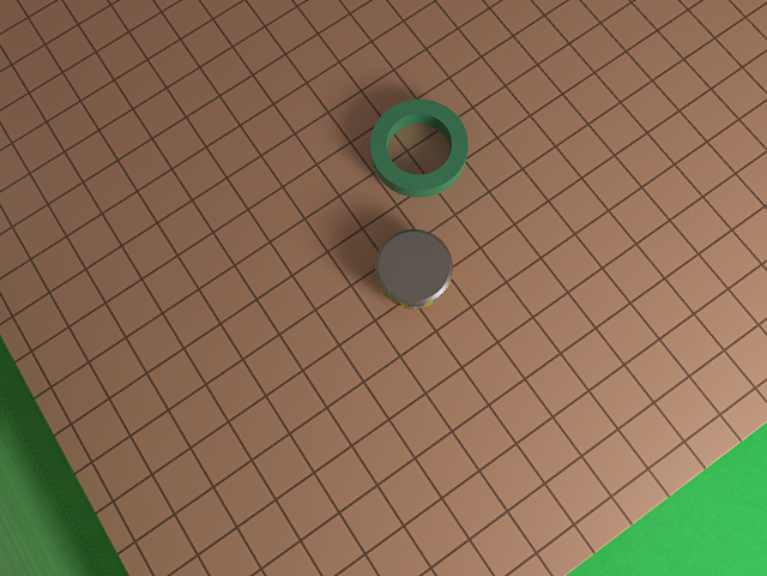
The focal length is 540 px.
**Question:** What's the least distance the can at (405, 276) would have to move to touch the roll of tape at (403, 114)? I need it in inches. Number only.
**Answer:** 1.9

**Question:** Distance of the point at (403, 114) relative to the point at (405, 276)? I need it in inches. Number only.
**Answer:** 7.7

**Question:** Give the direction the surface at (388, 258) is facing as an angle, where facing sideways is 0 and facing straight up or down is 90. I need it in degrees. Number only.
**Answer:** 90

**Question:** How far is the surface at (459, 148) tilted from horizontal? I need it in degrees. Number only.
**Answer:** 0

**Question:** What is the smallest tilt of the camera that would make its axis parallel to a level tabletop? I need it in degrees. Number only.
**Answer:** 79

